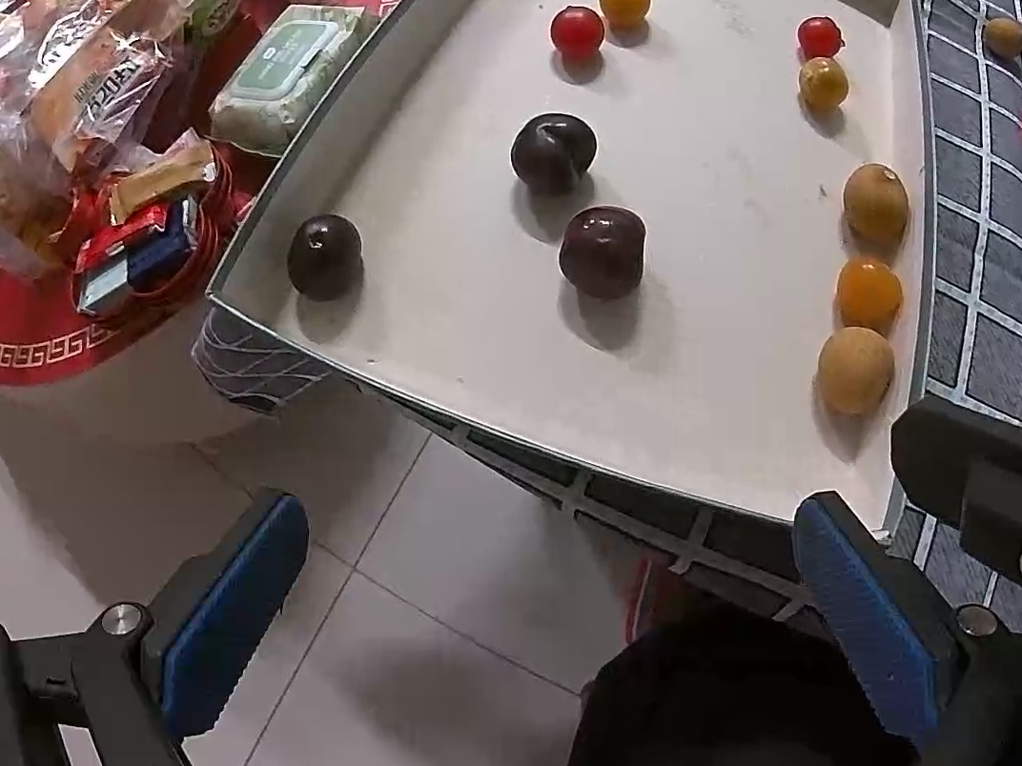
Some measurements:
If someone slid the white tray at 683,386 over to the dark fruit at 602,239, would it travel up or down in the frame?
up

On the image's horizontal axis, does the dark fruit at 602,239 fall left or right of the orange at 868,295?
left

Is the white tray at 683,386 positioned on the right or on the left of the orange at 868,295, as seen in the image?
left

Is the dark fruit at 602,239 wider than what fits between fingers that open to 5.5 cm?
no

